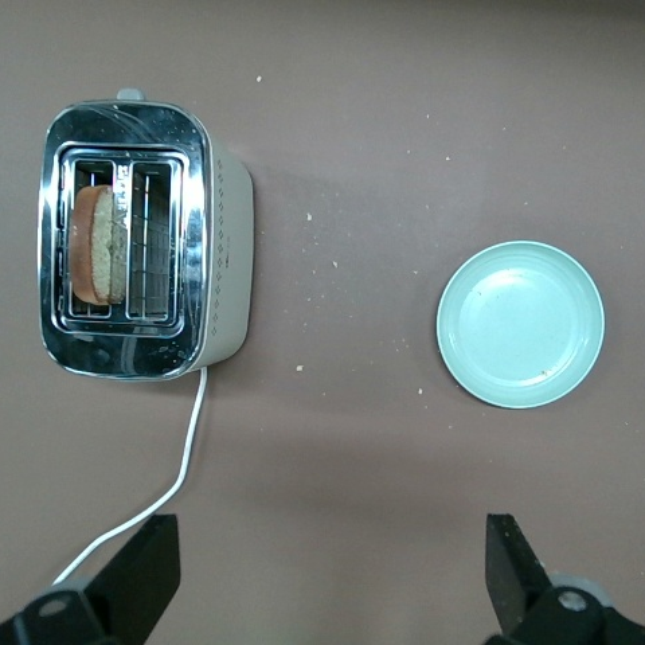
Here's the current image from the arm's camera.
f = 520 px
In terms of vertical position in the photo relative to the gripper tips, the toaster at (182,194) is further up.
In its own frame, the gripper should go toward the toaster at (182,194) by 15.2 centimeters left and 15.3 centimeters up.
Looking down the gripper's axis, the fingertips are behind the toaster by 30.5 centimeters.
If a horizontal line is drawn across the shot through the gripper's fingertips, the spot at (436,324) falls above it.
